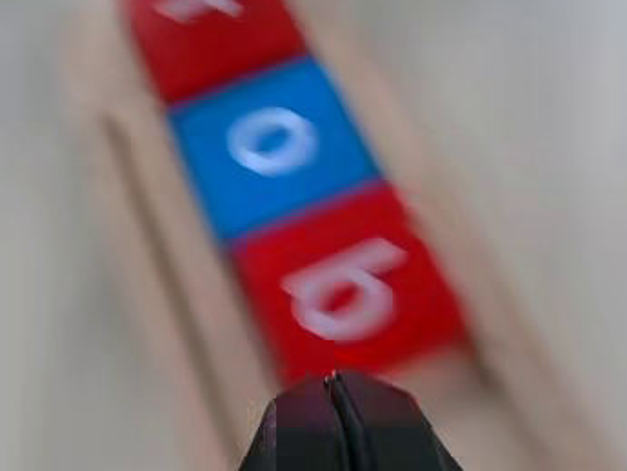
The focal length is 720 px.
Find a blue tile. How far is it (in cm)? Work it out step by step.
Location: (271, 144)
Endpoints: (193, 178), (346, 114)
Span in pixels = √((346 − 193)² + (178 − 114)²) = 166 px
Real span ≈ 3.1 cm
Distance = focal length × real span / span in pixels = 720 × 3.1 / 166 = 13.4 cm
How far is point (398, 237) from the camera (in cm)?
12.4
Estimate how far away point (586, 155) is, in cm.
14.2
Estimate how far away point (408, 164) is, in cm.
13.1
